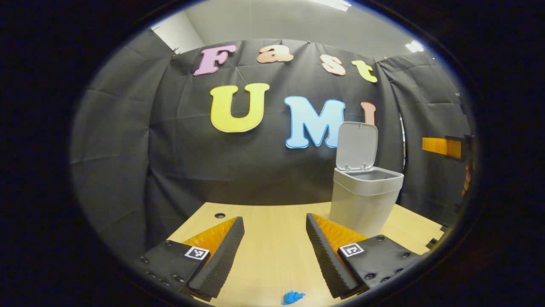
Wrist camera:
<question>Which is closer: the point at (289, 245), the point at (256, 113)? Tell me briefly.</question>
<answer>The point at (289, 245), I think.</answer>
<question>Pick the nearer of the point at (214, 219) and the point at (222, 161). Tell me briefly.</question>
<answer>Should be the point at (214, 219).</answer>
<question>how far away is the point at (266, 108) from the camera in this shot
Answer in a sentence.</question>
<answer>The depth is 75.3 centimetres.</answer>
<question>How far away from the viewer does the point at (172, 99) sit? Answer in a sentence.</question>
<answer>I'd say 70.5 centimetres.</answer>
<question>How far away from the viewer does the point at (268, 188) sit? Answer in a sentence.</question>
<answer>It's about 78.6 centimetres away.</answer>
